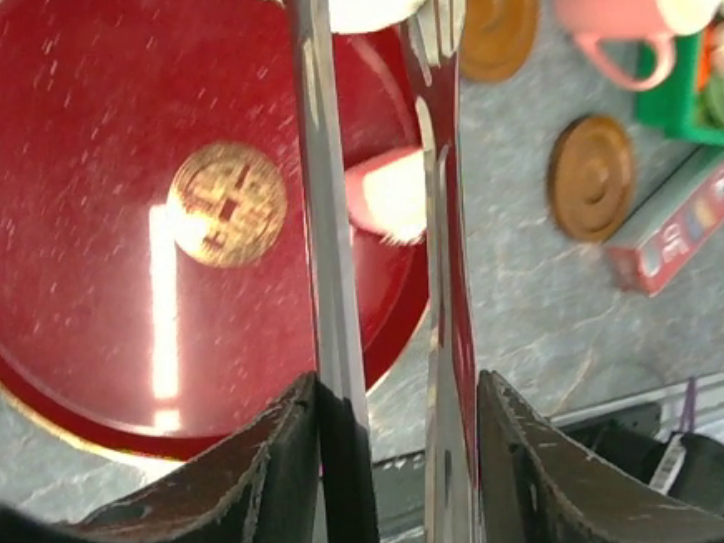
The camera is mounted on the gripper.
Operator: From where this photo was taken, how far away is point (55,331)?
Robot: That's 34.6cm.
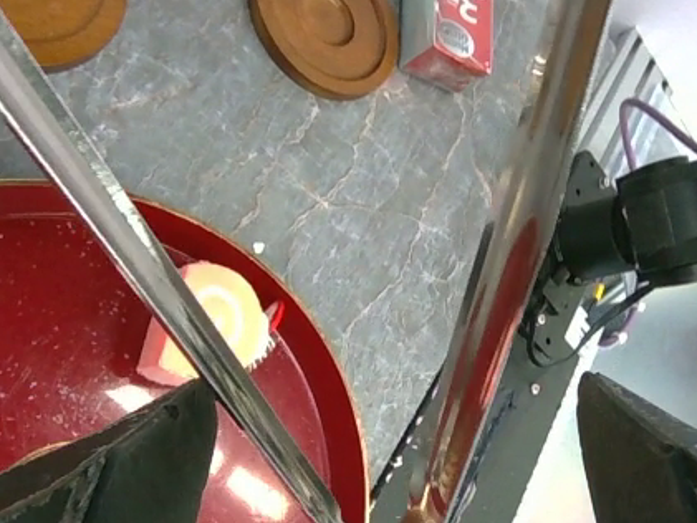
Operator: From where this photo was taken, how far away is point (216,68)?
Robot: That's 39.1cm.
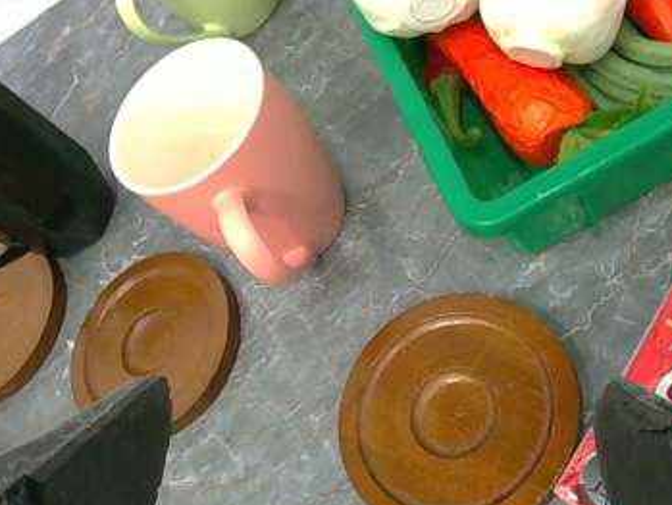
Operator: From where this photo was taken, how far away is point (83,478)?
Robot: That's 10.9cm.
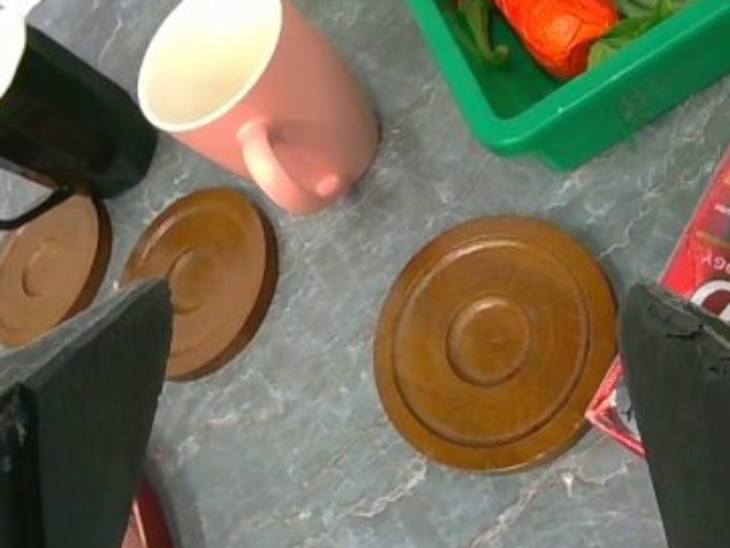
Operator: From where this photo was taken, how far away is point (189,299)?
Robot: That's 44.2cm.
